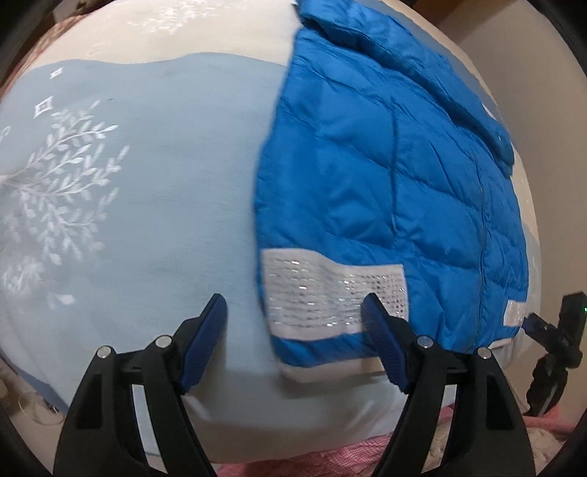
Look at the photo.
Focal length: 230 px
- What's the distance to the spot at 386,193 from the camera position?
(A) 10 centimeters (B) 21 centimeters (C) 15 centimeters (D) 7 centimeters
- (C) 15 centimeters
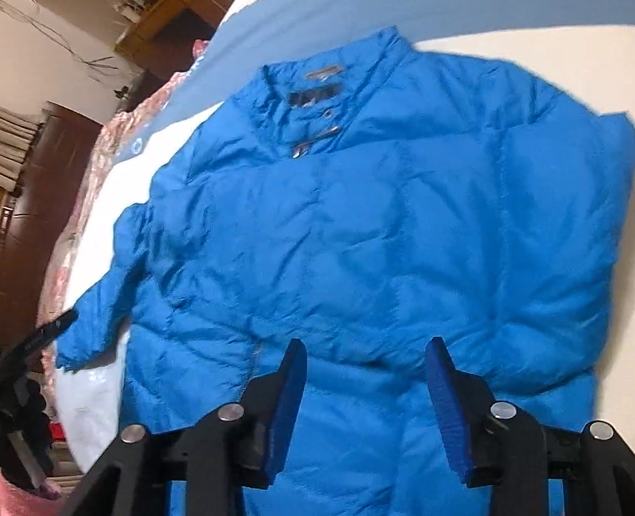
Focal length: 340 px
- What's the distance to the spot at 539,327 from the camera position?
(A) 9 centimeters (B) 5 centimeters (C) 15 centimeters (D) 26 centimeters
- (C) 15 centimeters
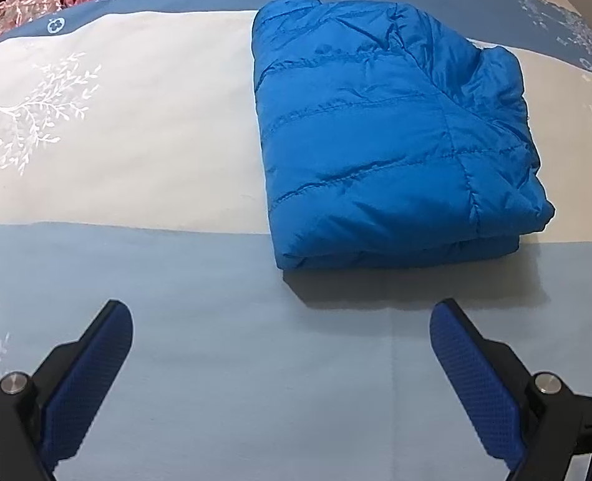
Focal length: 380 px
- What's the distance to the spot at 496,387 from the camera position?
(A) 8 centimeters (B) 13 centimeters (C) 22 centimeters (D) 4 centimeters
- (A) 8 centimeters
